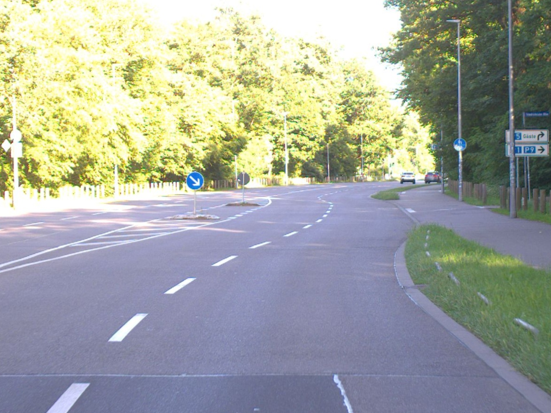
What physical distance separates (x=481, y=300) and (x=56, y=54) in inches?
2332

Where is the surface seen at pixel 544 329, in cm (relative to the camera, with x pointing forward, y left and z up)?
(1375, -230, -105)

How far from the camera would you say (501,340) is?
14478 millimetres

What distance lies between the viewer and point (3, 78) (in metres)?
67.8

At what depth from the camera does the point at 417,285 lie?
2206 cm

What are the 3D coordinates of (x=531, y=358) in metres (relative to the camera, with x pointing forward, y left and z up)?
(12.87, -2.05, -1.21)

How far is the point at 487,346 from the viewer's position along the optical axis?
14464 mm

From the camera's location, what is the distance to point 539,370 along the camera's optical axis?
1207 centimetres

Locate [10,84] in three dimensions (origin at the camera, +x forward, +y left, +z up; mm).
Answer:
(76136, 12524, 5755)

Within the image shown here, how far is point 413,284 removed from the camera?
22.2 m

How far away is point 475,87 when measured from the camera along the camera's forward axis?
3025 inches

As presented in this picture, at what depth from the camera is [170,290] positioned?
820 inches

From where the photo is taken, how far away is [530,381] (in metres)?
12.1

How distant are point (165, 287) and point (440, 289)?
3737 mm
